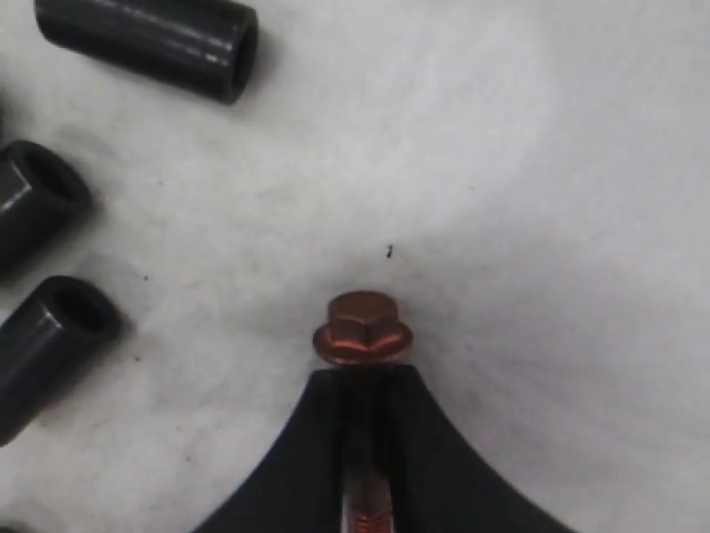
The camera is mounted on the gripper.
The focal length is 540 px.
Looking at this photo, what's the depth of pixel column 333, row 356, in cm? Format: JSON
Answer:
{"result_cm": 10.0}
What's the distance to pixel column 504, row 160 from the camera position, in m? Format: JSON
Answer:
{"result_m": 0.102}
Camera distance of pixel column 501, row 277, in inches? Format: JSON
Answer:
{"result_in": 4.3}
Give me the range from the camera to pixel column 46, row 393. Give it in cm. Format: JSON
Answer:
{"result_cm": 9.7}
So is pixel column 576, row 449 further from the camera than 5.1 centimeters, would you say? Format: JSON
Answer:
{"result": true}
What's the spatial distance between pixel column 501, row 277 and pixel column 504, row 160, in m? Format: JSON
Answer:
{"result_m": 0.023}
